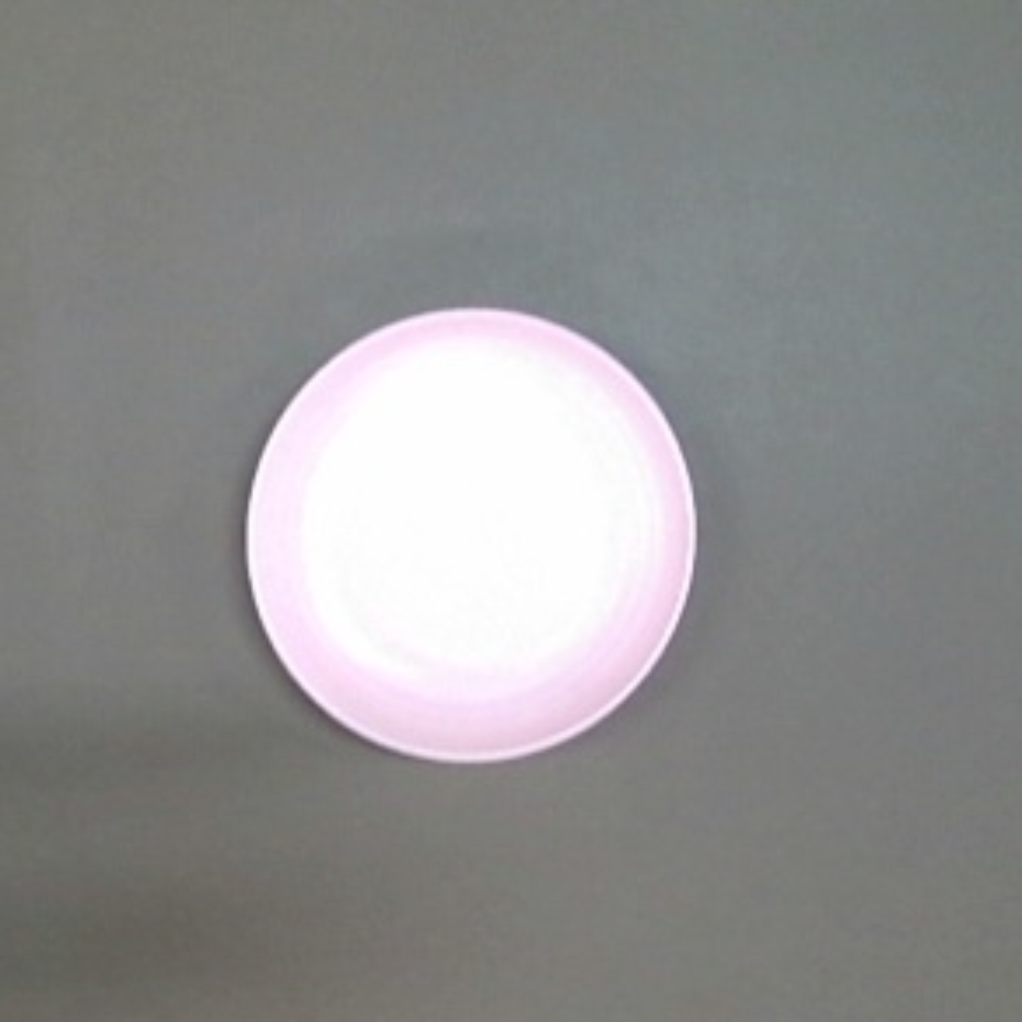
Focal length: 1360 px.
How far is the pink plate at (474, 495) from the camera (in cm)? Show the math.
True span ≈ 19.9 cm
Edges: (472, 309), (472, 761)
Apparent span = 761 − 309 = 452 px
Distance = focal length × true span / apparent span = 1360 × 19.9 / 452 = 59.9 cm
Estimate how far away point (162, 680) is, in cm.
63.1
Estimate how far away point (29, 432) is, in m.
0.614
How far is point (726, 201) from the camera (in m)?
0.596
